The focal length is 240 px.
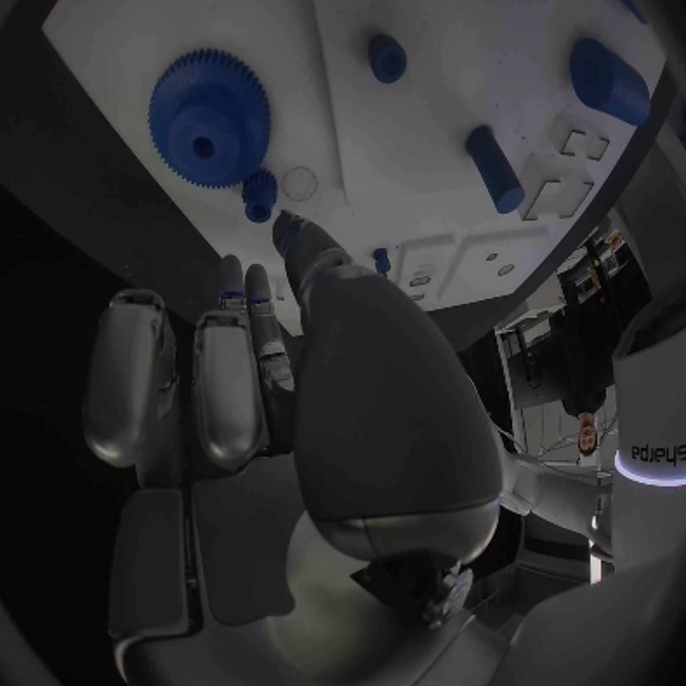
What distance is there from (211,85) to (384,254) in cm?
16.9

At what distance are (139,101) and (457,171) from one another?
0.177 meters

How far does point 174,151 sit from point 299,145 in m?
0.065

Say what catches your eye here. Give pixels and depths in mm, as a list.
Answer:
- blue gear [209, 106]: 63 mm
- small blue knob [259, 188]: 111 mm

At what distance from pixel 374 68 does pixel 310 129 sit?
52 mm

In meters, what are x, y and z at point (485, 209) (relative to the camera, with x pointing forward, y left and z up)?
(0.167, -0.123, 0.085)

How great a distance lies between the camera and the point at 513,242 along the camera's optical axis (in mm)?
200

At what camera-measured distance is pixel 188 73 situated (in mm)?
54

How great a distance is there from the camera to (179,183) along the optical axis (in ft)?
0.353

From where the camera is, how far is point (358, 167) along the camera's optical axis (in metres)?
0.113

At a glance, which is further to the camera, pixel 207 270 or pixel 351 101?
pixel 207 270

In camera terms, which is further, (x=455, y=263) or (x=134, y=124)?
(x=455, y=263)

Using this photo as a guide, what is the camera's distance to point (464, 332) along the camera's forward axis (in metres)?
0.500

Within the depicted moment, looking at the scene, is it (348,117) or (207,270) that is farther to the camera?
(207,270)

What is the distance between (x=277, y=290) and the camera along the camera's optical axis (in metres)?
0.232

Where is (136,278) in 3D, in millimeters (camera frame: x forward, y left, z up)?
(176, 210, 49)

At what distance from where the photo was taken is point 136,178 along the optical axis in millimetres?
95

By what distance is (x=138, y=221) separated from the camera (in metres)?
0.123
